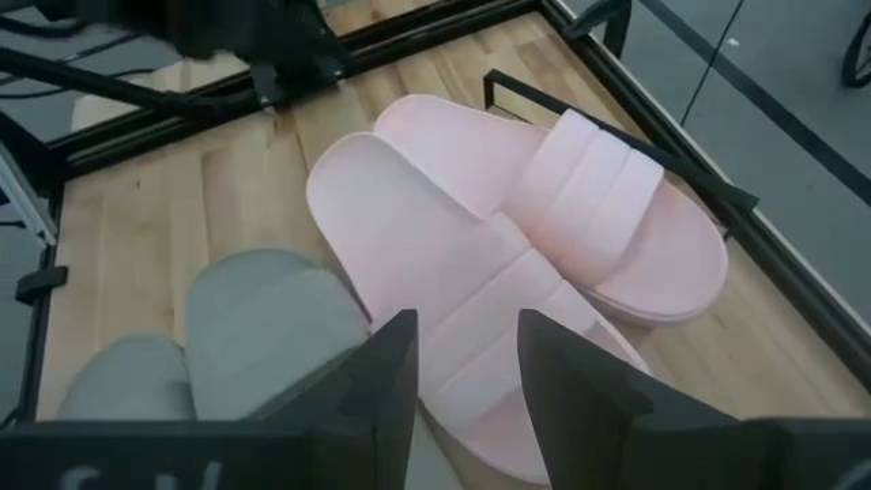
Is the pink slide at (621, 232) sitting left or right of the grey slide at (276, 319) in the photo? right
fingertips short of the pink slide at (621, 232) after moving the gripper 270mm forward? Answer yes or no. no
In the image, is the grey slide at (276, 319) up or down from the pink slide at (621, 232)? down
